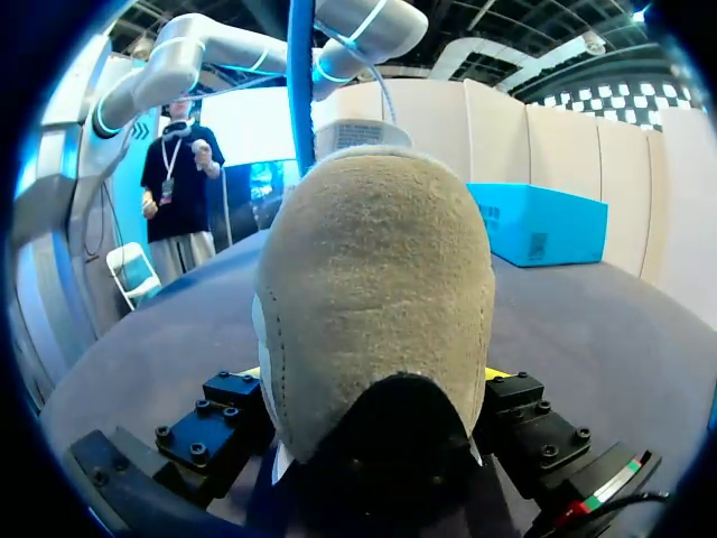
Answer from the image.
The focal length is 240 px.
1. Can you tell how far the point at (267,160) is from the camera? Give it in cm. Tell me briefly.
The depth of the point at (267,160) is 152.4 cm.
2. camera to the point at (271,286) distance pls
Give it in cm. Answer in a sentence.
The point at (271,286) has a depth from the camera of 6.2 cm.
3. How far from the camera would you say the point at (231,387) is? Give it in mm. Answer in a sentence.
Measured from the camera, the point at (231,387) is 70 mm away.
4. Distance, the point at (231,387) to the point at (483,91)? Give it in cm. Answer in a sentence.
In the real scene, the point at (231,387) and the point at (483,91) are separated by 226.3 cm, point to point.
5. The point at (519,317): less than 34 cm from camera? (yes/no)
Yes
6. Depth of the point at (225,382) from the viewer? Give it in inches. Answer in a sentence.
Measured from the camera, the point at (225,382) is 2.9 in away.
